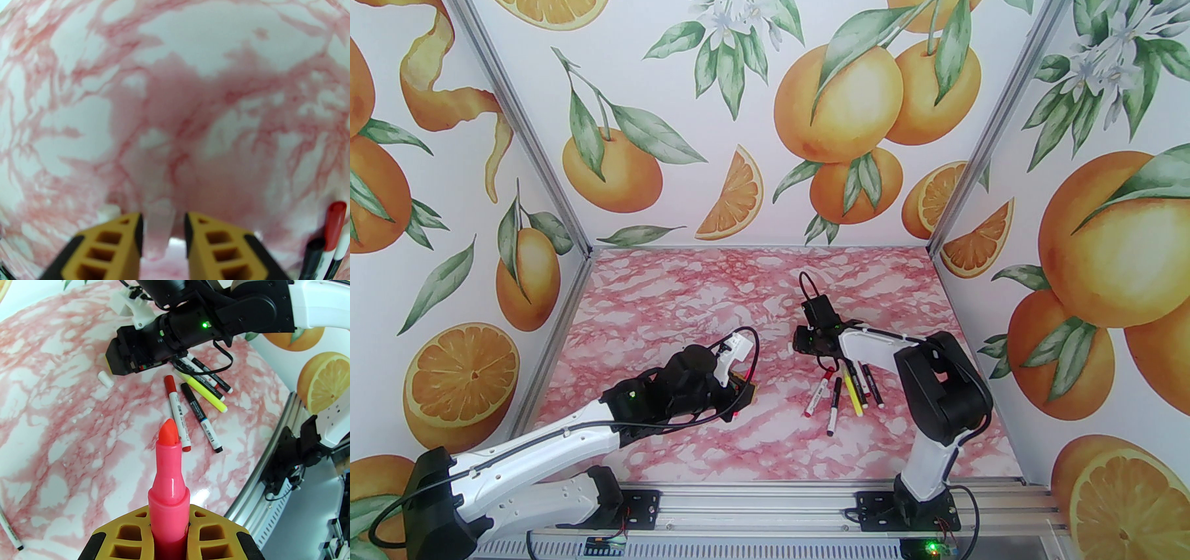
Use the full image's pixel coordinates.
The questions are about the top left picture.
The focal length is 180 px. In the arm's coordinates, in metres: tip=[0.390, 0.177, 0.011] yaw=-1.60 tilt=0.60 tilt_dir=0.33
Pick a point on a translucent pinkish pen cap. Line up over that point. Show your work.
Translucent pinkish pen cap: pixel (159, 232)
Spot straight below the gripper: (171, 216)
Gap right in the picture: about -0.009 m
Gap up in the picture: about -0.012 m
Picture right, in the arm's axes = (cos(yaw), sin(yaw)) = (cos(-1.60), sin(-1.60)) = (-0.029, -1.000)
Picture up, in the arm's axes = (-sin(yaw), cos(yaw)) = (1.000, -0.029)
Move = gap right * picture right + gap up * picture up = -0.009 * (-0.029, -1.000) + (-0.012) * (1.000, -0.029) = (-0.012, 0.009) m
Goal = tip + move = (0.390, 0.177) + (-0.012, 0.009) = (0.378, 0.186) m
Distance to move = sqrt((-0.012)^2 + 0.009^2) = 0.015 m
Already lined up (within 0.02 m)? 0.015 < 0.02, so yes
